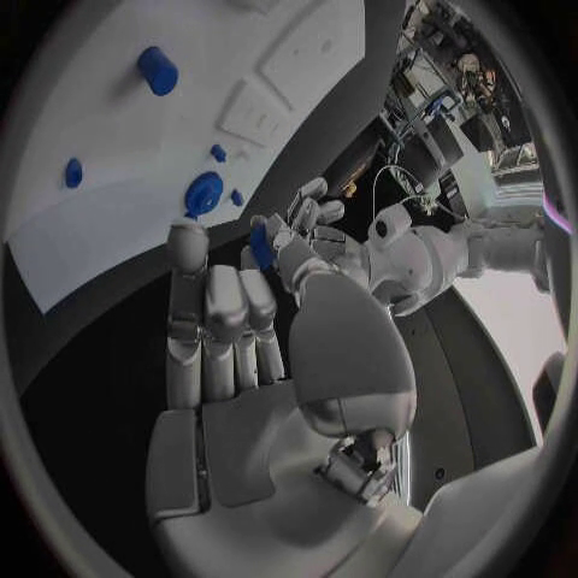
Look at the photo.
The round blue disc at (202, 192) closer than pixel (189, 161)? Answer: no
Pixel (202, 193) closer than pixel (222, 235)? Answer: yes
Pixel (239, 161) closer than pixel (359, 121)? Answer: yes
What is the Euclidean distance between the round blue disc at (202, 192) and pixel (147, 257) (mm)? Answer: 127
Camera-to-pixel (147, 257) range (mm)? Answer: 200
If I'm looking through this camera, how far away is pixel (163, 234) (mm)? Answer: 191
